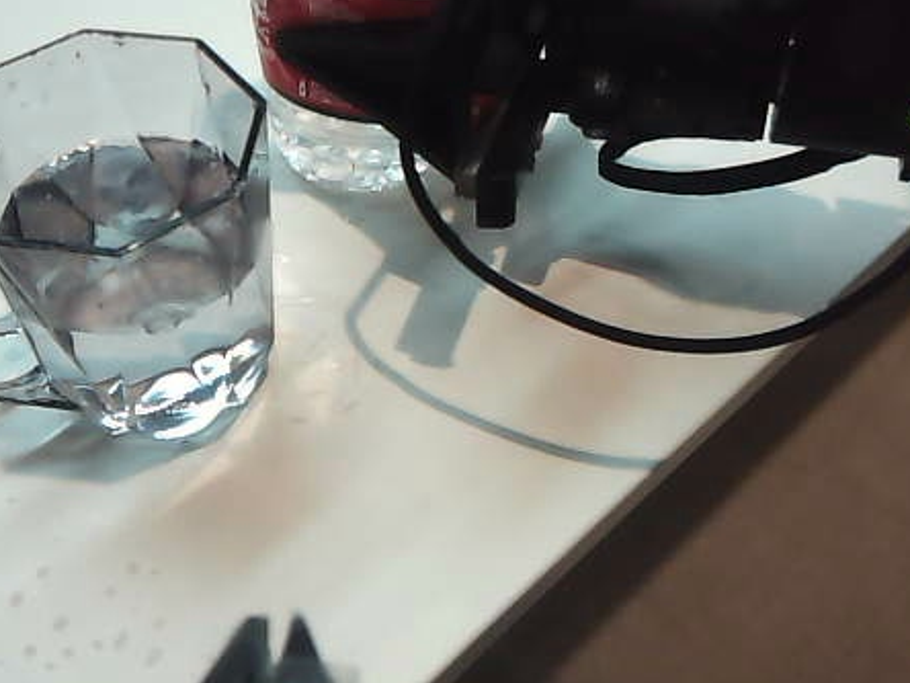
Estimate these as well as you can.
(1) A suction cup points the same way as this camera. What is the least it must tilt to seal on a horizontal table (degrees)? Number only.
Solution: 35
